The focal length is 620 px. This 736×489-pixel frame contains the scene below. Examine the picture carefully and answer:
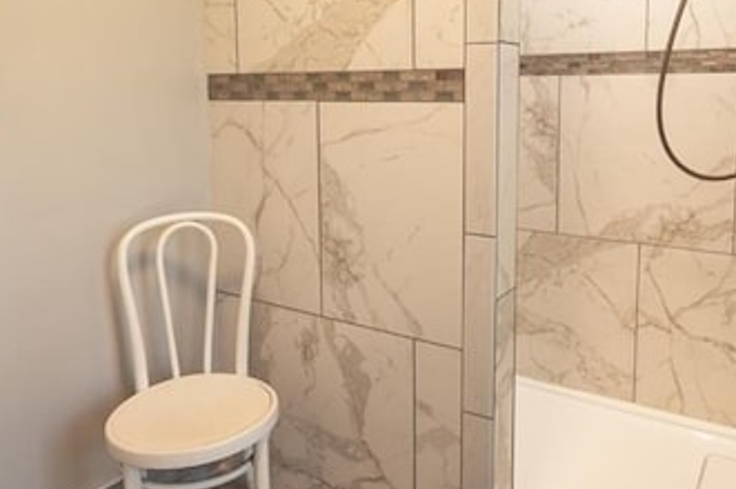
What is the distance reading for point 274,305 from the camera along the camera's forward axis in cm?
199

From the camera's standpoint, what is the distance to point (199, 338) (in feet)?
7.05

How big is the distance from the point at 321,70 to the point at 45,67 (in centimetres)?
71

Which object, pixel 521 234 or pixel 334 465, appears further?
pixel 521 234

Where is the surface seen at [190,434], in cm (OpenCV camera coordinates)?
(-40, 42, 152)

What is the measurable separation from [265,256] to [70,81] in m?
0.75

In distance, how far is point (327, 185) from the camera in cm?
178

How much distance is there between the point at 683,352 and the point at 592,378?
0.37 meters

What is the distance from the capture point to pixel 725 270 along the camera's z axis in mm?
2038

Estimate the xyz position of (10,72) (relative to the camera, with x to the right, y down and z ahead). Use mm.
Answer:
(-880, -434, 1540)

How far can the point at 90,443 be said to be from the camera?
1.91 m

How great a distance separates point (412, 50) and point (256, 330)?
104 cm

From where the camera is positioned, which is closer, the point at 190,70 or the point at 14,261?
the point at 14,261

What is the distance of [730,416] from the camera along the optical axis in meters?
2.16

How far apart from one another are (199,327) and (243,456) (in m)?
0.42

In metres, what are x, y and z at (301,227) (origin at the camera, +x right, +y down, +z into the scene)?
(-0.19, -0.06, 1.87)

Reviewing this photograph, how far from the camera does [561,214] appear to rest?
7.72 feet

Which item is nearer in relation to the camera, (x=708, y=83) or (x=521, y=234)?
(x=708, y=83)

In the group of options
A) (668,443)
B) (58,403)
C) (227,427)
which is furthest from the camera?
(668,443)

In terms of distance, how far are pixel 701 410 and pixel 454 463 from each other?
107cm

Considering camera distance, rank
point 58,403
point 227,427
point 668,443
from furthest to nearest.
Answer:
point 668,443 → point 58,403 → point 227,427

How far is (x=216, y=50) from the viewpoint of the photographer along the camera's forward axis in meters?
1.94

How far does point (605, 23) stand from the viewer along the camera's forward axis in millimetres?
2096
